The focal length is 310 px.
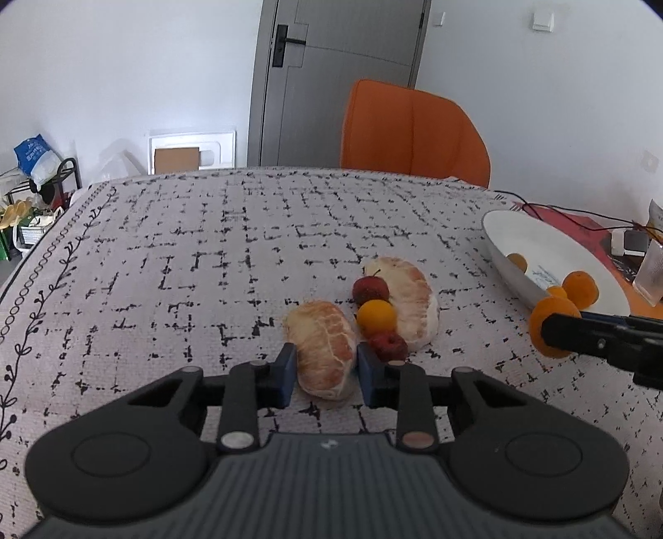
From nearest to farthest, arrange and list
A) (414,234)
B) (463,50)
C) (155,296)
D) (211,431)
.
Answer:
1. (211,431)
2. (155,296)
3. (414,234)
4. (463,50)

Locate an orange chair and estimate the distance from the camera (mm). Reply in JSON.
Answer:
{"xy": [412, 133], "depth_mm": 740}

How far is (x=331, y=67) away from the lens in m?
1.34

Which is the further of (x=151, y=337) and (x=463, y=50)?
(x=463, y=50)

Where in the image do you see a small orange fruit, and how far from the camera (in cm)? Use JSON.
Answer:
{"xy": [376, 316], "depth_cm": 18.9}

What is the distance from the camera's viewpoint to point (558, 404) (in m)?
0.16

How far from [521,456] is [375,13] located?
72.51 inches

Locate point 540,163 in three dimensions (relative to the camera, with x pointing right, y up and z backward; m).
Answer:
(0.754, 0.402, -0.849)

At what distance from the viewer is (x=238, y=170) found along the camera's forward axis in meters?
0.41

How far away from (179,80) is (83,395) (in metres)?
1.60

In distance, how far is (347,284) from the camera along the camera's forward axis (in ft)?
0.77

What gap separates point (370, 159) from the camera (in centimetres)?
65.2

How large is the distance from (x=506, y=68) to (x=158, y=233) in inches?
52.68

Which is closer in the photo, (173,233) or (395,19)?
(173,233)

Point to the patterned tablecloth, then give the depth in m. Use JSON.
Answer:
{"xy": [187, 257], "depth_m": 0.232}

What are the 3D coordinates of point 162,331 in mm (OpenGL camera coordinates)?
(-103, -34, -170)

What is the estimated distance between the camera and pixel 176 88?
1.20m

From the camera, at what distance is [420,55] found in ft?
4.50

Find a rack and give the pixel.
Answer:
(37, 187)

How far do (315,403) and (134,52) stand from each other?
5.682ft

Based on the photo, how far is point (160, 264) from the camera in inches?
8.68
